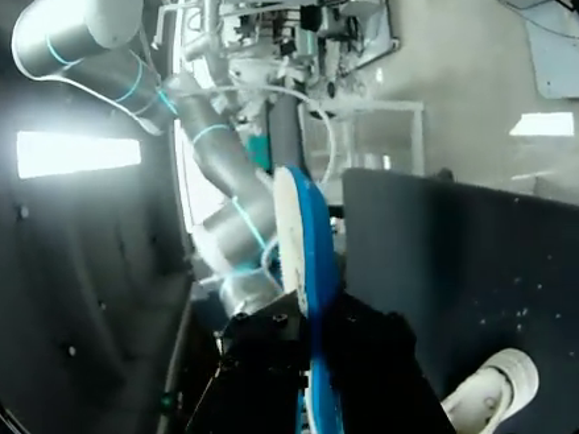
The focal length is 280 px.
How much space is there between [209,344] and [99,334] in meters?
2.75

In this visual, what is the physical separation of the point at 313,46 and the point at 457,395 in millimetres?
3087

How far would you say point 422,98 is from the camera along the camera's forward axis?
4.244 feet

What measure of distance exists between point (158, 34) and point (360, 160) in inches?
72.59

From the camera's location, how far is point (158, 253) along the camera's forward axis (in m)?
5.13

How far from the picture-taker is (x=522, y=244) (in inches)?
7.92

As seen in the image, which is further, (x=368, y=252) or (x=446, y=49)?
(x=446, y=49)

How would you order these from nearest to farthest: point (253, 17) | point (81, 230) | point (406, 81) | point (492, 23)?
point (492, 23)
point (406, 81)
point (81, 230)
point (253, 17)

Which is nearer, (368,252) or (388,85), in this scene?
(368,252)

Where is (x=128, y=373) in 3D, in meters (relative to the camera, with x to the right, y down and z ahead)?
(-2.071, 2.018, 2.693)

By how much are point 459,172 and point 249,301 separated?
117.1cm

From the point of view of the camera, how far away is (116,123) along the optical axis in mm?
3422

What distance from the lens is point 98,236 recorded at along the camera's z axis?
2939 millimetres

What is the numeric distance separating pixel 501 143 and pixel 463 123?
245 millimetres

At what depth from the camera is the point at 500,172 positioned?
87.8cm

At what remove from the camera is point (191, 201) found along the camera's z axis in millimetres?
5111

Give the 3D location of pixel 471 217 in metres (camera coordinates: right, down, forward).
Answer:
(0.211, 0.004, 0.276)

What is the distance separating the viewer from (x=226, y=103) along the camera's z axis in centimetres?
129.2

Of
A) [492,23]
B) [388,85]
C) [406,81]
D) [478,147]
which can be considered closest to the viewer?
[492,23]

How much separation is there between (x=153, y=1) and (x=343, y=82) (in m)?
3.79

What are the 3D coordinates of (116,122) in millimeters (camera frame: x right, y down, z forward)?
(-2634, -1333, 3429)

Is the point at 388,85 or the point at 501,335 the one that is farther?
the point at 388,85

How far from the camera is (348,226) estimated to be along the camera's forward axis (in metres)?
0.71
